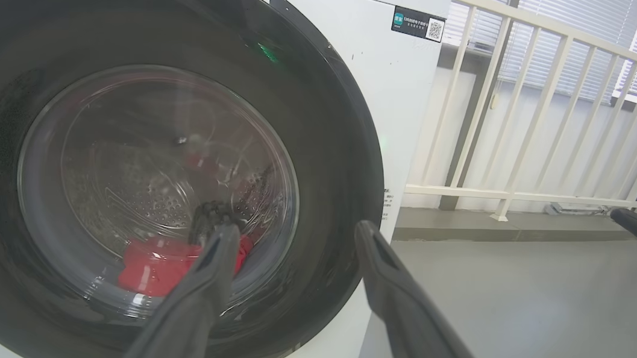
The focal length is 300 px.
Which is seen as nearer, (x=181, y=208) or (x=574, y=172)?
(x=181, y=208)

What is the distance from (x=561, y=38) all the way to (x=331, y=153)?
1631 mm

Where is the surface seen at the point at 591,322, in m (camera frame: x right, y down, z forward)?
(0.874, 0.460, 0.947)

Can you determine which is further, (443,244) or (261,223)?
(443,244)

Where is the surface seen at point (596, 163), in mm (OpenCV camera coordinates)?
(1582, -91, 1715)

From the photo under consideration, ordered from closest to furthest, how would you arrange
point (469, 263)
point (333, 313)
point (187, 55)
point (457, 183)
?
1. point (187, 55)
2. point (333, 313)
3. point (469, 263)
4. point (457, 183)

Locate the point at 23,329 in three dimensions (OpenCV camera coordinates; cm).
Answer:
(-31.7, 16.4, 27.7)

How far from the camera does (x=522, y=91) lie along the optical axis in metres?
1.44

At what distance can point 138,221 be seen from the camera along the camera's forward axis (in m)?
0.38

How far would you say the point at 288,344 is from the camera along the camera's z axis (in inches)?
14.21

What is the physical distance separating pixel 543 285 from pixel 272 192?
123.1 centimetres

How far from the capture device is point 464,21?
1.26 m

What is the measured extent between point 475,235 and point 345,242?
4.221 ft

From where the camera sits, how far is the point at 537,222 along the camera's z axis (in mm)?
1602

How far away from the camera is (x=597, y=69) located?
1501 millimetres

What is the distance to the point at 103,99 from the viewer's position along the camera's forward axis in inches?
11.09

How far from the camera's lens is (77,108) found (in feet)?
0.90

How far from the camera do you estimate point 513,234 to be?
1479 millimetres

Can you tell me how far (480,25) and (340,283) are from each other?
1.38 m

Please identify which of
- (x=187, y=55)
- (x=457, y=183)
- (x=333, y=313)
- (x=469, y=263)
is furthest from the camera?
(x=457, y=183)

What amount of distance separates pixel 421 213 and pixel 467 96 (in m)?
0.60

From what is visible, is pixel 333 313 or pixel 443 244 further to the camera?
pixel 443 244

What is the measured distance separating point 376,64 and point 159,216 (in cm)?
33.6
